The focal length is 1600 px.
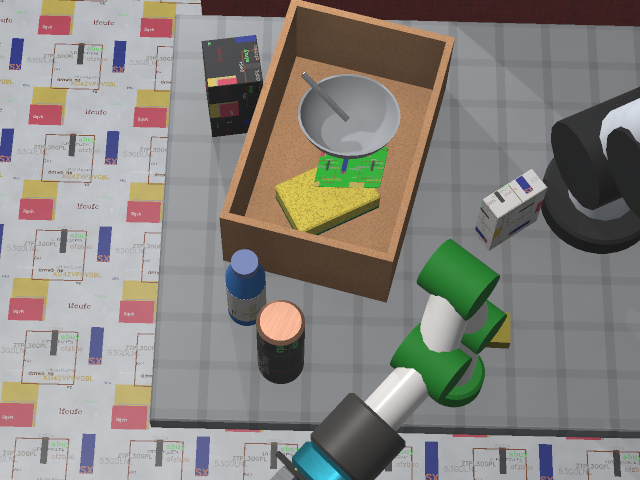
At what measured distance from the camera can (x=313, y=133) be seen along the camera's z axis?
189.5 cm

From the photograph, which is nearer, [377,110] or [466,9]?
[377,110]

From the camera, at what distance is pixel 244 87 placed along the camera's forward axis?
1.868 metres

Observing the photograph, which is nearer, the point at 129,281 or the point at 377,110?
the point at 377,110

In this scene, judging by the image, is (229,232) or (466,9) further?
(466,9)

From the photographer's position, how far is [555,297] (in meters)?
1.890

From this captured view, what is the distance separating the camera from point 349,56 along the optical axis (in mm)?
1980

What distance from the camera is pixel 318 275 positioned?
6.117ft

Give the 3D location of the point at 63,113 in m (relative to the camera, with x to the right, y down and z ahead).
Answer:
(-0.460, -0.227, 2.877)

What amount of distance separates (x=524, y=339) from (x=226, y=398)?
1.157ft

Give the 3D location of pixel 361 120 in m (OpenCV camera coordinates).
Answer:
(0.050, -0.143, 1.920)

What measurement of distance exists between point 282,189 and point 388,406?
1.635 feet

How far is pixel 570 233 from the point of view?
1.890 m

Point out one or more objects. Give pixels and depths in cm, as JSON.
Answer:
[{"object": "bottle", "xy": [245, 287], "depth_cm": 177.2}, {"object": "card", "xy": [351, 171], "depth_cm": 189.5}]

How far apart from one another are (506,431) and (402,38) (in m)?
0.479

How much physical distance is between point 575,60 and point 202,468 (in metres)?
0.985

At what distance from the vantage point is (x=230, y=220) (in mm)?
1791

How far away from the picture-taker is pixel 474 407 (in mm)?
1832
